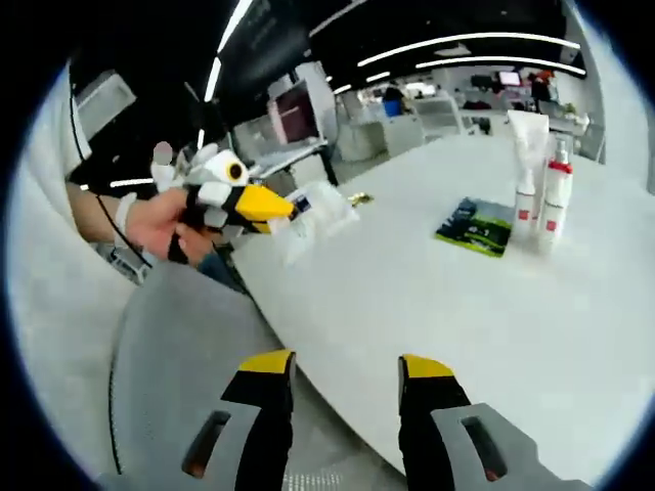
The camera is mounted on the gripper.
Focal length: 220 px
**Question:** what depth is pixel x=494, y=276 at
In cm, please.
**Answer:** 21.7 cm

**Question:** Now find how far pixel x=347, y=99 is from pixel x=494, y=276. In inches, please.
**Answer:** 205.7 in

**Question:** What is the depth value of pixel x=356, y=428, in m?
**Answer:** 0.142 m

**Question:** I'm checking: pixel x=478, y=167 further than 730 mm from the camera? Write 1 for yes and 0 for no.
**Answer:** 0

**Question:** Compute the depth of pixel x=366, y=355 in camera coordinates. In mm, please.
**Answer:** 201 mm

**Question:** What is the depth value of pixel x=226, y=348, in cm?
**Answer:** 19.0 cm

